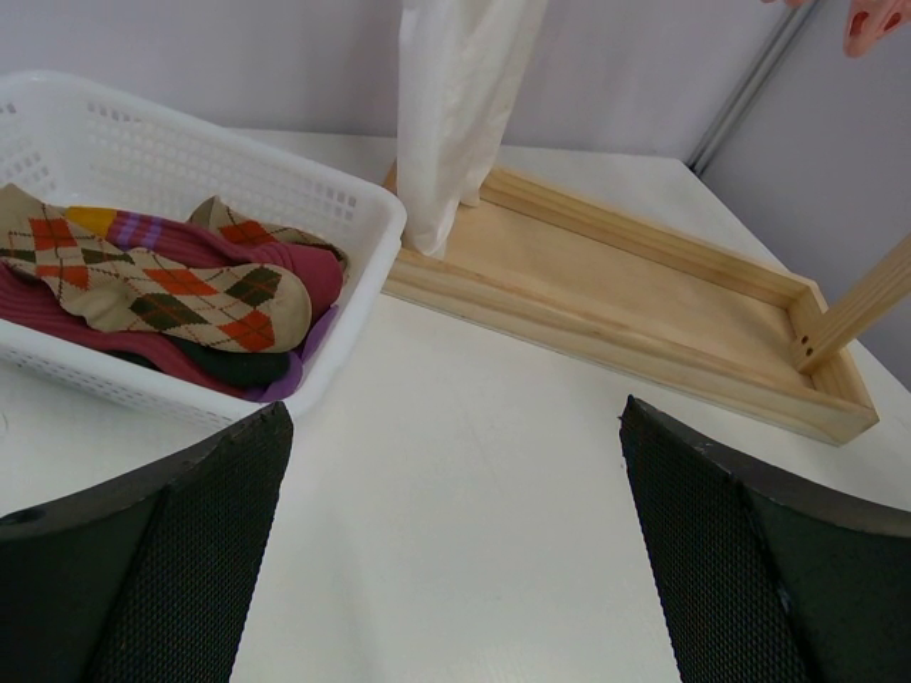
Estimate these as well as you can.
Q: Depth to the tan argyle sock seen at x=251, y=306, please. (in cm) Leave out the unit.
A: 43.5
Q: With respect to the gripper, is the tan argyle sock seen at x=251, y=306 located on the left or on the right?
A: left
